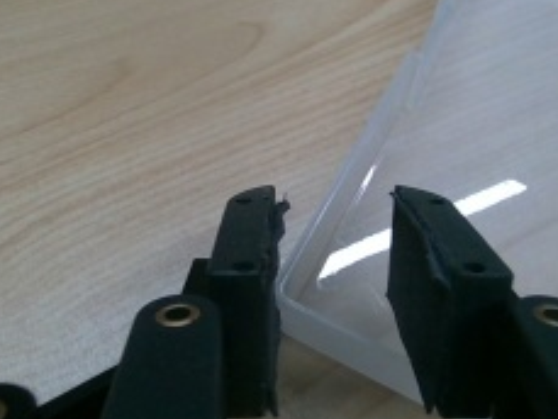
I want to know how far the spot at x=164, y=249 is from the camera. Say it as you would aloud. one hundred twenty-five millimetres
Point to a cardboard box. no cardboard box visible
